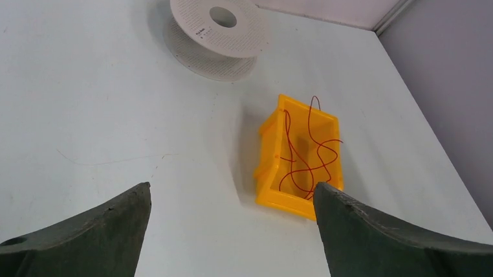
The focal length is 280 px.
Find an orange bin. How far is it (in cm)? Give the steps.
Location: (288, 199)
Opposite edges: (261, 146), (341, 170)
Apparent size = √((341 − 261)² + (170 − 146)²) = 84 px
Real size ≈ 13.1 cm
Distance = focal length × real size ÷ apparent size = 280 × 13.1 ÷ 84 = 43.7 cm
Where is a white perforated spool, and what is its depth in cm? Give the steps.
Location: (220, 68)
Opposite edges: (164, 35), (245, 75)
Apparent size = √((245 − 164)² + (75 − 35)²) = 90 px
Real size ≈ 17.2 cm
Distance = focal length × real size ÷ apparent size = 280 × 17.2 ÷ 90 = 53.5 cm
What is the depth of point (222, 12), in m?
0.532
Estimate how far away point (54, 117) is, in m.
0.377
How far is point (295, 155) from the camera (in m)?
0.513
